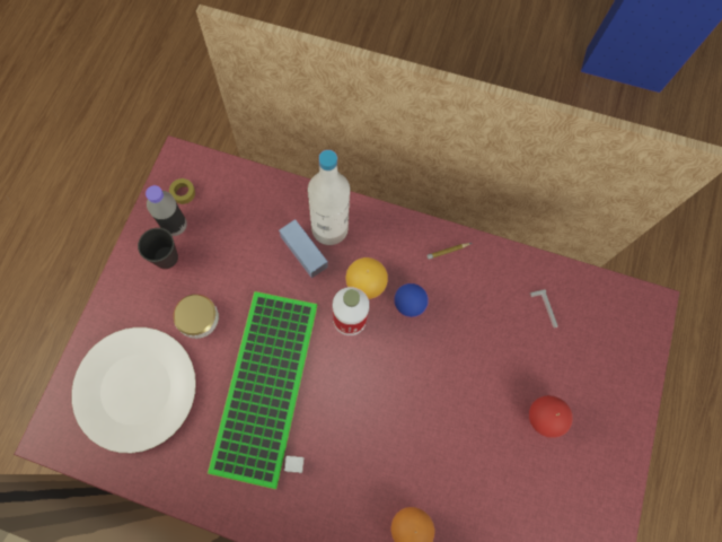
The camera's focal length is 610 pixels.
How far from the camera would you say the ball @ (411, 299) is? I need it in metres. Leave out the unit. 1.17
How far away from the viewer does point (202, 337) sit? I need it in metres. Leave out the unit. 1.19
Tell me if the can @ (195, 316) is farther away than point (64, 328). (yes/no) No.
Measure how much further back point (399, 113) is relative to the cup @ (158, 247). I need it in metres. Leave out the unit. 0.19
